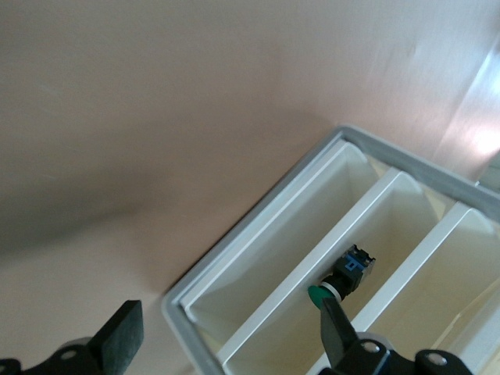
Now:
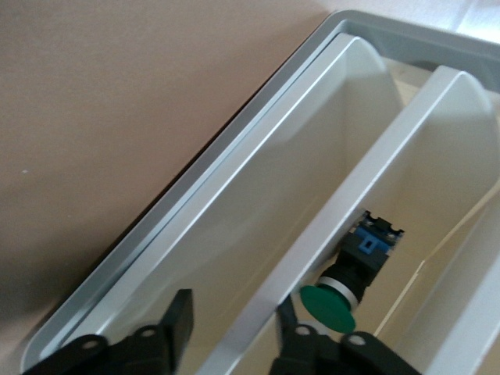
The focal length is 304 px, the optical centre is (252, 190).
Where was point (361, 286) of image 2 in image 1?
[344, 289]
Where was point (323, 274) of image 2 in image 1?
[323, 280]
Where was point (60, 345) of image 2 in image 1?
[181, 299]
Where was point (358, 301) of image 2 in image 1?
[342, 298]
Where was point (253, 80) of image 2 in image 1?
[286, 166]
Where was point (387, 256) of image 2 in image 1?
[362, 273]
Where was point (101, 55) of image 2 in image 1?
[217, 170]
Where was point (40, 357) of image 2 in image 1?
[171, 303]
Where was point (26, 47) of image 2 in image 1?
[194, 173]
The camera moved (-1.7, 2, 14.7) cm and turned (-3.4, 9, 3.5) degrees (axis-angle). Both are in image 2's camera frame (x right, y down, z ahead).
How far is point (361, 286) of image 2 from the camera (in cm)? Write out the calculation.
In image 1: (344, 289)
Lens distortion: small
Without the rotation = (344, 289) rotated by (3.4, -9, -3.5) degrees = (298, 262)
Disparity in x = 298 − 361 = -63 px
Pixels from centre = 298 − 252 = 46 px
Depth = (focal length × move right − pixels from centre × move ahead) ÷ disparity = (304 × (-1.7) − 46 × 14.7) ÷ (-63) = (-516.8 − 676.2) ÷ (-63) = -1193 ÷ (-63) = 18.9 cm
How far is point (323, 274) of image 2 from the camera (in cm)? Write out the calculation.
In image 1: (323, 280)
Lens distortion: small
Without the rotation = (323, 280) rotated by (3.4, -9, -3.5) degrees = (278, 256)
Disparity in x = 278 − 323 = -45 px
Pixels from centre = 278 − 252 = 26 px
Depth = (focal length × move right − pixels from centre × move ahead) ÷ disparity = (304 × (-1.7) − 26 × 14.7) ÷ (-45) = (-516.8 − 382.2) ÷ (-45) = -899 ÷ (-45) = 20.0 cm
